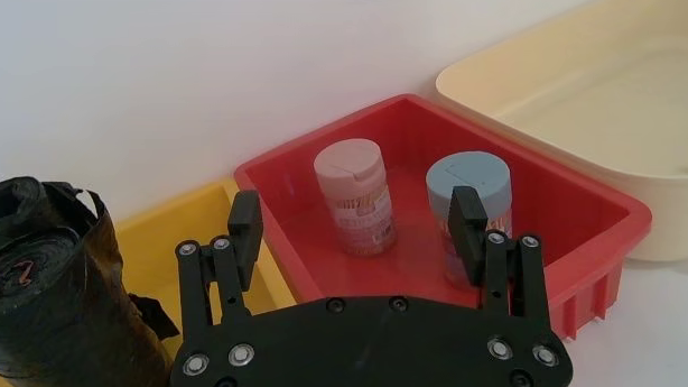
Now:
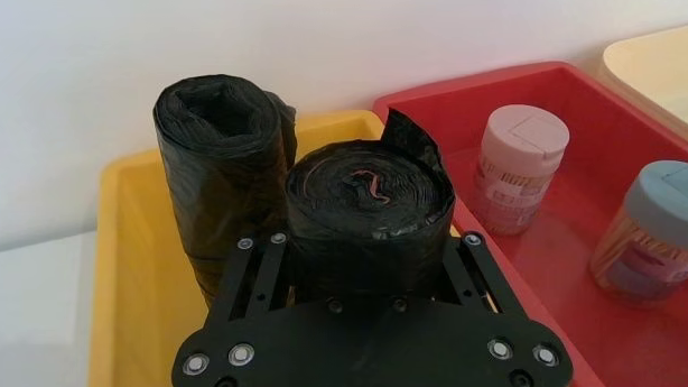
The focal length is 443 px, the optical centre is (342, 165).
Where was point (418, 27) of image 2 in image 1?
[245, 100]
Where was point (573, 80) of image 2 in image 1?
[413, 107]
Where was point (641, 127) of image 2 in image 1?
[462, 131]
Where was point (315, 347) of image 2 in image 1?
on the gripper
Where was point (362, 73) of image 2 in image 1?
[212, 148]
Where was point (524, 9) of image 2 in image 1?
[340, 62]
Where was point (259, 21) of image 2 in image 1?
[97, 130]
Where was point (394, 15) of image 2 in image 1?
[217, 96]
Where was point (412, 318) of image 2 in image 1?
on the gripper
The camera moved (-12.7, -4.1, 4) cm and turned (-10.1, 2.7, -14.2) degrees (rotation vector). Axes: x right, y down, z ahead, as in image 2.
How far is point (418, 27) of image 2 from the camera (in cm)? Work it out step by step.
In image 1: (245, 100)
Lens distortion: small
Corrected for the turn = (245, 100) rotated by (10.1, -2.7, 14.2) degrees = (248, -9)
Parallax in x = 248 - 418 = -170 px
Pixels from centre = 248 - 342 = -94 px
Depth = (focal length * move right - pixels from centre * move ahead) / parallax = (443 * (-12.7) - (-94) * 4) / (-170) = (-5626.1 - (-376)) / (-170) = -5250.1 / (-170) = 30.9 cm
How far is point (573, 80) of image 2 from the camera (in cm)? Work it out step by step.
In image 1: (413, 107)
Lens distortion: small
Corrected for the turn = (413, 107) rotated by (10.1, -2.7, 14.2) degrees = (416, 44)
Parallax in x = 416 - 573 = -157 px
Pixels from centre = 416 - 342 = 74 px
Depth = (focal length * move right - pixels from centre * move ahead) / parallax = (443 * (-12.7) - 74 * 4) / (-157) = (-5626.1 - 296) / (-157) = -5922.1 / (-157) = 37.7 cm
